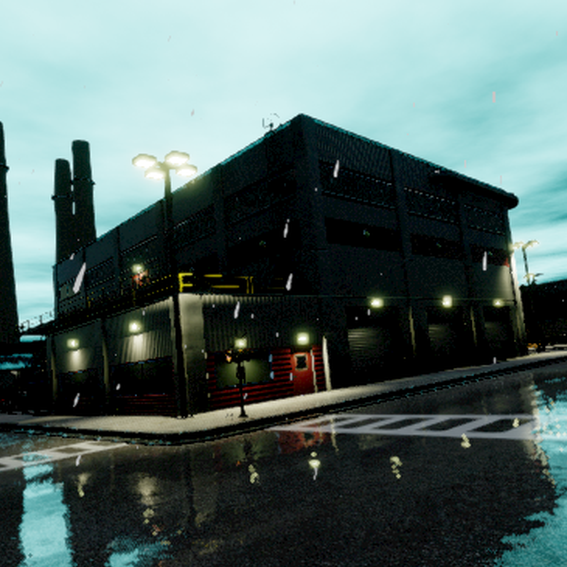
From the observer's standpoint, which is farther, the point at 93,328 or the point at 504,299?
the point at 504,299

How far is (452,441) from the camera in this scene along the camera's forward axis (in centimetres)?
963

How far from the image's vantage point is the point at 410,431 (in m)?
11.5

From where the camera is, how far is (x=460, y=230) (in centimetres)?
3708

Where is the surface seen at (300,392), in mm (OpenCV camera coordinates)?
(951, 5409, 24216)

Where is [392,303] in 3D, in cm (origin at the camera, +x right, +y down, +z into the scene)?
(683, 133, 3008)

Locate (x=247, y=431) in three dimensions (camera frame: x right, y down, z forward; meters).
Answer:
(-0.99, 4.42, 14.74)

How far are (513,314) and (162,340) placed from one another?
1233 inches

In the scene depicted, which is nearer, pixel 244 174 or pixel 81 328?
pixel 81 328

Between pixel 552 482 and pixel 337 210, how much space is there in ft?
75.9

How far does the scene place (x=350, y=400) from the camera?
18.3 meters

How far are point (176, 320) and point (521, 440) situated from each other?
13627 mm

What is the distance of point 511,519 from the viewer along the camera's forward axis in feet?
16.6

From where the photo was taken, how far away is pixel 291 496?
7.19m

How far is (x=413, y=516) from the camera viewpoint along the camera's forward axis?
18.4ft

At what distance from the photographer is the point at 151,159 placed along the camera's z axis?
19810 millimetres

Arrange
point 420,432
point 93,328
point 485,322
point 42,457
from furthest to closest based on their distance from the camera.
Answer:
point 485,322 → point 93,328 → point 42,457 → point 420,432

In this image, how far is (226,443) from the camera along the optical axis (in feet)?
43.2

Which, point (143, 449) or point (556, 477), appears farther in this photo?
point (143, 449)

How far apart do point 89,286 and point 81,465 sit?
40814 mm

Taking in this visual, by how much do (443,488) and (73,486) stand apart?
7172 mm

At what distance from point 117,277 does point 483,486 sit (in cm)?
4228

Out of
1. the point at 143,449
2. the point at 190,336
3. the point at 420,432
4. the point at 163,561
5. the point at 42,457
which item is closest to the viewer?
the point at 163,561
